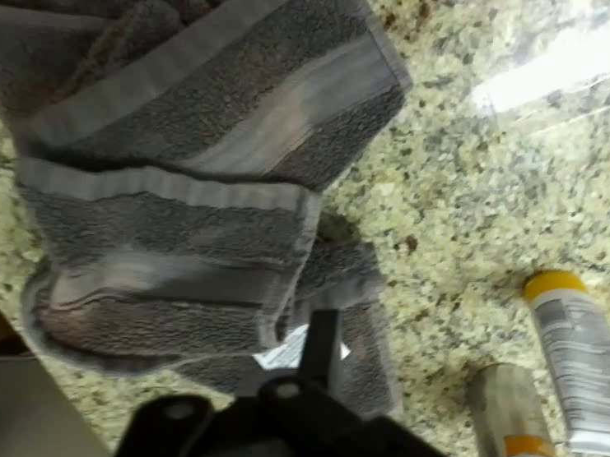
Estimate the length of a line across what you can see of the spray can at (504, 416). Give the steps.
Physical size: about 4.9 cm
Edge pixels: (474, 424), (542, 408)
Apparent size = sqrt((542 - 474)^2 + (424 - 408)^2) = 70 px
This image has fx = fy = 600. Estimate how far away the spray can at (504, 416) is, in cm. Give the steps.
Distance = focal length * physical size / apparent size = 600 * 4.9 / 70 = 42.0 cm
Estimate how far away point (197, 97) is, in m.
0.308
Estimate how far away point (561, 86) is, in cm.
37.5
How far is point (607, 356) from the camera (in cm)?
35.5
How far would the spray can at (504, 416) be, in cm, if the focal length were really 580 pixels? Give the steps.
Distance = focal length * physical size / apparent size = 580 * 4.9 / 70 = 40.6 cm
